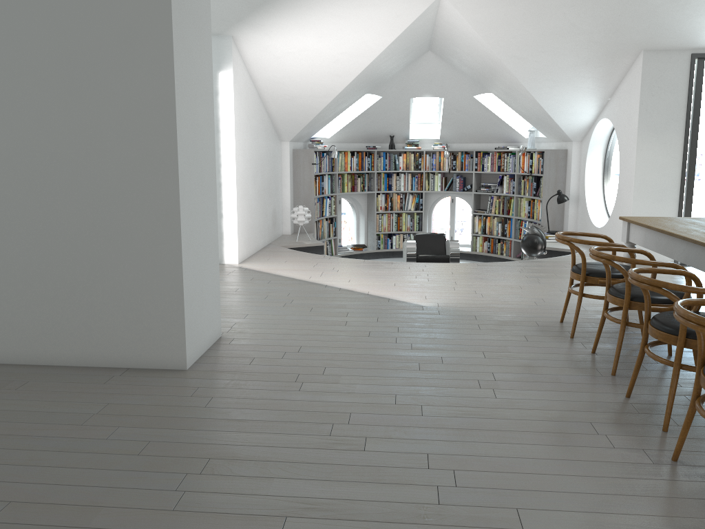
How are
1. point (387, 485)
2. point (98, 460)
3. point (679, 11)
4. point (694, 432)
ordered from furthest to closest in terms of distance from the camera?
point (679, 11), point (694, 432), point (98, 460), point (387, 485)

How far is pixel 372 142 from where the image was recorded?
456 inches

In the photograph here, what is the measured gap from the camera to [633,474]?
2541 millimetres

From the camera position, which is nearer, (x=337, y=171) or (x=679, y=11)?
(x=679, y=11)

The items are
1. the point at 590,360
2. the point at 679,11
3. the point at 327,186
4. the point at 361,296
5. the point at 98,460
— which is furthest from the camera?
the point at 327,186

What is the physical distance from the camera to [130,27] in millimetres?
3456

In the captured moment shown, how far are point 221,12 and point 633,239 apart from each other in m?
4.64

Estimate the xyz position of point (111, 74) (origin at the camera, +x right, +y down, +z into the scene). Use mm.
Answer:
(-1383, -985, 3507)

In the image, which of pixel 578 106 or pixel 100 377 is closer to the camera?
pixel 100 377

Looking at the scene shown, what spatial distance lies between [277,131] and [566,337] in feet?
19.8

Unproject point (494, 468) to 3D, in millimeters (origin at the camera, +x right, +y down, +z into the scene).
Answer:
(603, 940, 2587)

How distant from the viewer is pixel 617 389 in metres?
3.44

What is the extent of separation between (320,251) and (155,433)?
6129 millimetres

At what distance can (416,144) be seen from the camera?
11.4 m

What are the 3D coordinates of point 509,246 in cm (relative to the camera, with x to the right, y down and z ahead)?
(279, 0, 1085)

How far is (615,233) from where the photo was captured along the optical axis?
7.63 m

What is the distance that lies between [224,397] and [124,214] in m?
1.24

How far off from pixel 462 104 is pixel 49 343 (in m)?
8.20

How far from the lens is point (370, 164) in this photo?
447 inches

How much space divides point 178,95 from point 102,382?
172cm

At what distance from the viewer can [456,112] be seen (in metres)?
10.7

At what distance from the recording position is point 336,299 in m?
5.51
